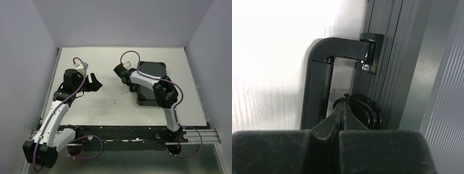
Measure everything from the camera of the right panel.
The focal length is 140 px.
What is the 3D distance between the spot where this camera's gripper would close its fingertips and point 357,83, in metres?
0.033

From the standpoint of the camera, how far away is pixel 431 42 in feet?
0.313

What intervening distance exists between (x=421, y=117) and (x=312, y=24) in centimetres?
13.0

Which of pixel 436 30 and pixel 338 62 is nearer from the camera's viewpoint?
pixel 436 30

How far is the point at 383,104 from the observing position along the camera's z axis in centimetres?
12.5

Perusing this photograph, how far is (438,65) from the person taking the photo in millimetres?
97

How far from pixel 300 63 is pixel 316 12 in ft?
0.177

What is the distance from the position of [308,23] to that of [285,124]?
0.110 meters

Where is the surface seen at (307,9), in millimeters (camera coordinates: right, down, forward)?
(-41, -76, 137)

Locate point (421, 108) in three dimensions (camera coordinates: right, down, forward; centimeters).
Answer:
(5.3, 1.5, 10.4)

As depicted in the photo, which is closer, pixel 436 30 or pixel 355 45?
pixel 436 30

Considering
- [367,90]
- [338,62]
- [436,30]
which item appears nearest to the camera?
[436,30]

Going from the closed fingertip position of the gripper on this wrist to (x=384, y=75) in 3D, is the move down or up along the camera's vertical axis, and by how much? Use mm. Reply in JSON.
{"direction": "up", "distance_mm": 31}

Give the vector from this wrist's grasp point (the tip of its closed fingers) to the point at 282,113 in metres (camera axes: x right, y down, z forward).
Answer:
(-0.066, 0.008, 0.003)

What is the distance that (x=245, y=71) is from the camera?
0.418 feet

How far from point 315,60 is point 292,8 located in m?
0.052

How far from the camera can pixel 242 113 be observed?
0.135 m

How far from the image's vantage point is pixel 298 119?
0.162m

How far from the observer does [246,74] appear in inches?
5.05

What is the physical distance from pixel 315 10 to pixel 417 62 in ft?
0.356

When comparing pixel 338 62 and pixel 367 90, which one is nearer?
pixel 367 90

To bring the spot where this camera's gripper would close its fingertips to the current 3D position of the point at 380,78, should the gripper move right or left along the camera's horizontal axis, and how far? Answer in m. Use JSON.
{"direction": "right", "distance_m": 0.035}

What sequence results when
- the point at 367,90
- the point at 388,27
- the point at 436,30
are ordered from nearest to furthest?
the point at 436,30
the point at 388,27
the point at 367,90

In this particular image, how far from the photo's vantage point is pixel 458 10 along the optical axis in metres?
0.091

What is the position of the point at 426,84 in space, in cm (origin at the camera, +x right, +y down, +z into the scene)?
(5.5, -0.2, 10.0)

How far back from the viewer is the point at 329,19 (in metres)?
0.149

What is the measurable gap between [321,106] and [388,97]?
0.068 meters
